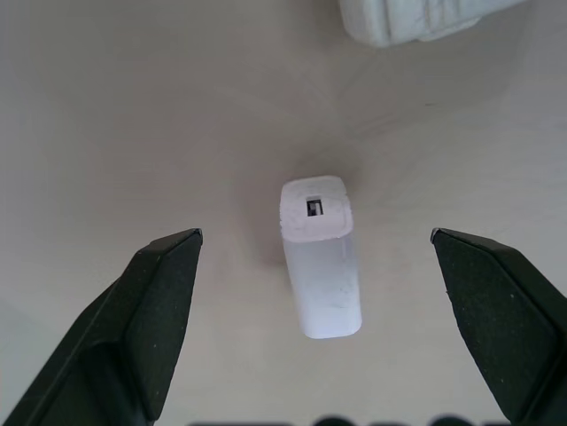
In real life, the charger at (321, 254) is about 60 mm long.
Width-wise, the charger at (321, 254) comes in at 23 mm.
